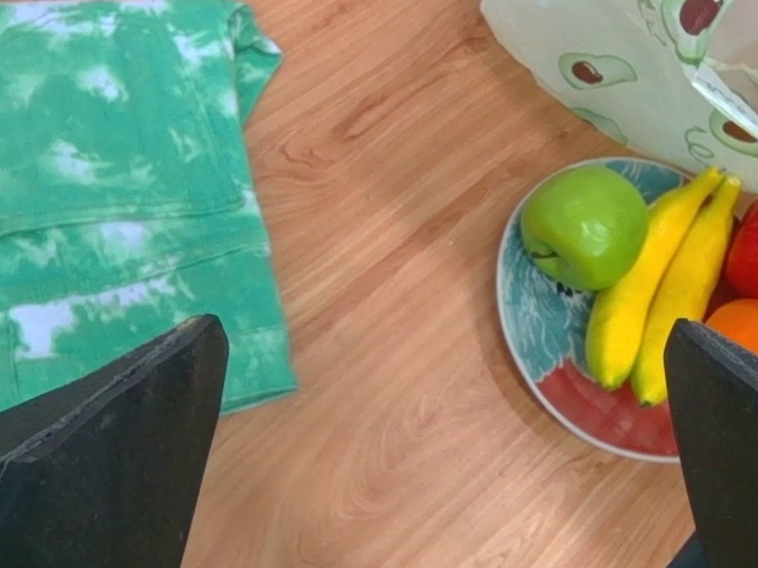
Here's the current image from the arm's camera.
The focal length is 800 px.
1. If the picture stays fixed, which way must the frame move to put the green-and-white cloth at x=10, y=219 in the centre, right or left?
left
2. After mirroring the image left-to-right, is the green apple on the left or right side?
left
